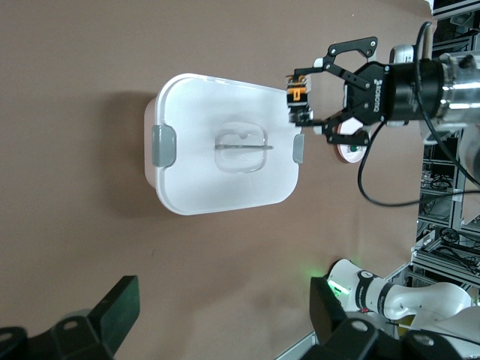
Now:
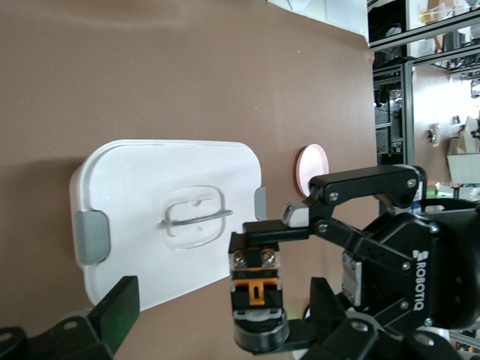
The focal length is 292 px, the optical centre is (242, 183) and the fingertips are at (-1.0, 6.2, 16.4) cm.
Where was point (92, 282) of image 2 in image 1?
[162, 181]
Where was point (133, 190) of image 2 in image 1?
[195, 115]
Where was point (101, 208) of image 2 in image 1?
[171, 124]
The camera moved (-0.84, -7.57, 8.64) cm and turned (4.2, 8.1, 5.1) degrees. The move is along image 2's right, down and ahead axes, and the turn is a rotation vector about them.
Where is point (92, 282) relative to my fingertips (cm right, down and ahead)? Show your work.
Same point in image 1: (162, 181)
Lens distortion: small
With the camera's turn undone = (162, 181) rotated by (-4.2, -8.1, -5.1) degrees = (116, 212)
Disparity in y = 212 − 282 = -70 px
Pixels from centre = 212 − 183 = 29 px
Depth = (focal length × move down − pixels from centre × move ahead) ÷ disparity = (292 × (-7.57) − 29 × 8.64) ÷ (-70) = (-2210.44 − 250.56) ÷ (-70) = -2461 ÷ (-70) = 35.2 cm
Right of the camera ≈ -18.3 cm
Down from the camera ≈ 12.1 cm
From the fingertips = (right, down, depth) − fingertips = (-18.3, 12.1, 35.2) − (-1.0, 6.2, 16.4) = (-17.3, 5.9, 18.8) cm
Between the fingers? no
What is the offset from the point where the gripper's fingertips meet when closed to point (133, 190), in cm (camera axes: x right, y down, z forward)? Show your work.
Same point in image 1: (195, 115)
Lens distortion: small
With the camera's turn undone = (195, 115) rotated by (-4.2, -8.1, -5.1) degrees = (147, 142)
Disparity in y = 142 − 190 = -48 px
Pixels from centre = 142 − 183 = -41 px
Depth = (focal length × move down − pixels from centre × move ahead) ÷ disparity = (292 × (-7.57) − (-41) × 8.64) ÷ (-48) = (-2210.44 − (-354.24)) ÷ (-48) = -1856.2 ÷ (-48) = 38.7 cm
Right of the camera = (x − centre x) × depth ÷ focal length = (133 − 242) × 38.7 ÷ 292 = -14.4 cm
Down from the camera = (y − centre y) × depth ÷ focal length = (190 − 183) × 38.7 ÷ 292 = 0.9 cm
From the fingertips = (right, down, depth) − fingertips = (-14.4, 0.9, 38.7) − (-1.0, 6.2, 16.4) = (-13.4, -5.3, 22.3) cm
Between the fingers? no
